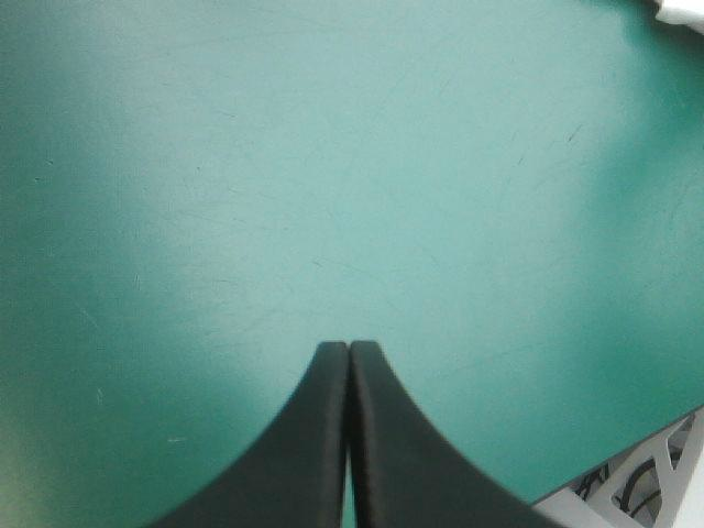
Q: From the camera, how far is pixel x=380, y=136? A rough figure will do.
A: Approximately 40 centimeters
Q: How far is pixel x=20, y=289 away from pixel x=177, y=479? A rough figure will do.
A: Approximately 14 centimeters
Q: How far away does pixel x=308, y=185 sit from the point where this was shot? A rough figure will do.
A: Approximately 38 centimeters
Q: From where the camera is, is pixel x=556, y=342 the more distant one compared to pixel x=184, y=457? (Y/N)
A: Y
